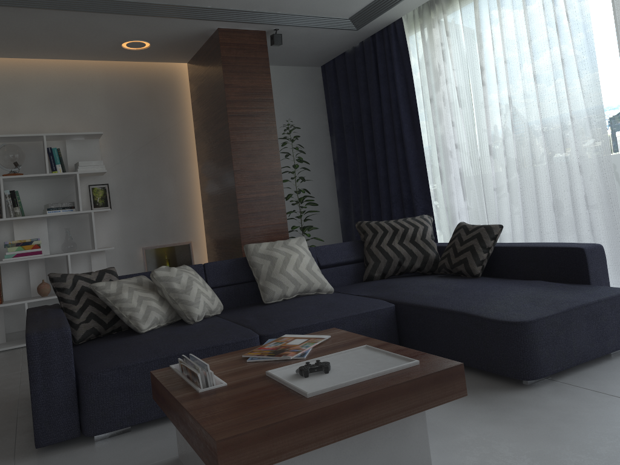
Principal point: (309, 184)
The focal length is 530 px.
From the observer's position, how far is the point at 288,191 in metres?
6.00

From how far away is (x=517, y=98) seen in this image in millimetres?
4009

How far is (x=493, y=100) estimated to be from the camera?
13.8ft

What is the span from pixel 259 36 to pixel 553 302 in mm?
3415

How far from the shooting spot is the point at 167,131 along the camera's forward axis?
18.2 ft

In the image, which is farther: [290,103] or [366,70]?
[290,103]

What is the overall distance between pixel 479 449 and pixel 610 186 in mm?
2287

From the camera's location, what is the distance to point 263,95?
483 centimetres

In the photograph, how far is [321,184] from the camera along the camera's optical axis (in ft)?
20.4

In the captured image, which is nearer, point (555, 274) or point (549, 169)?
point (555, 274)

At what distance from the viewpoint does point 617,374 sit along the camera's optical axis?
2343 millimetres

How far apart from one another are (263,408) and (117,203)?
421 cm

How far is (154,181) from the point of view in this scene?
5.45m

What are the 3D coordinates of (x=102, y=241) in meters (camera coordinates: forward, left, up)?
(5.16, 2.00, -0.55)

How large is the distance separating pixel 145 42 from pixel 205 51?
543 millimetres

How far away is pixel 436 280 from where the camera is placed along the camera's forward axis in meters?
3.39

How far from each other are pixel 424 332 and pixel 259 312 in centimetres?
94

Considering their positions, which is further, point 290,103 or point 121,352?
point 290,103

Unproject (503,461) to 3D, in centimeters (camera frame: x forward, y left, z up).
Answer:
(171, -62, -88)

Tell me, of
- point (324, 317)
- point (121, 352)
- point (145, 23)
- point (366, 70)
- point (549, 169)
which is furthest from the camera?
point (366, 70)

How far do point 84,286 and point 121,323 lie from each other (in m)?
0.29

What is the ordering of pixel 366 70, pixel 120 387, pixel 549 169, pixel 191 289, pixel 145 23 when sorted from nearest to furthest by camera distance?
pixel 120 387, pixel 191 289, pixel 549 169, pixel 145 23, pixel 366 70

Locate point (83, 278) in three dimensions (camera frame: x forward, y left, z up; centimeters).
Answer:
(296, 125, -52)
